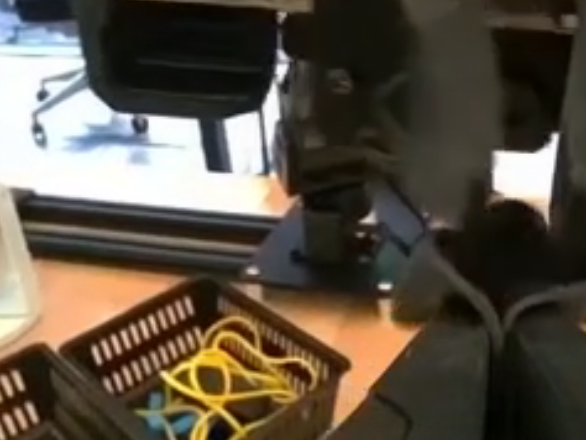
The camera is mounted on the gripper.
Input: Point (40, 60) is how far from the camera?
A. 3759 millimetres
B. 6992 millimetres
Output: A
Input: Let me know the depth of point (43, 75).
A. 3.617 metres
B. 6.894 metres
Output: A
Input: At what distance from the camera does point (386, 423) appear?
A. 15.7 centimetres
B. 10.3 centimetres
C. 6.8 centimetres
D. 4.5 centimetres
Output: C
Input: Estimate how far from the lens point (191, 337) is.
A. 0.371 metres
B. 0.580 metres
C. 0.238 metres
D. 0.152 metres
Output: B
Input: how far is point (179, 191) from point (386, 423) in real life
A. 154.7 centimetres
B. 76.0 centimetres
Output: B
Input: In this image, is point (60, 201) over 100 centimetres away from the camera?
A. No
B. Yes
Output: A
